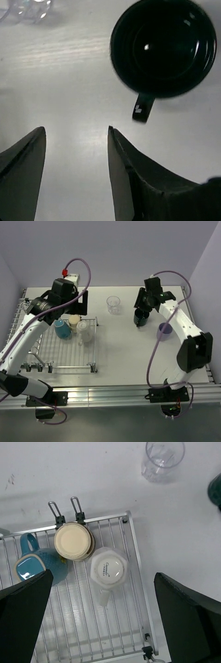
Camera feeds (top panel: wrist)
Question: sideways offset the dark teal mug @ (163, 44) vs gripper
Answer: 9.4 cm right

Question: How far in the gripper's pointing direction does the dark teal mug @ (163, 44) lie beyond the fingertips?
Answer: 15.6 cm

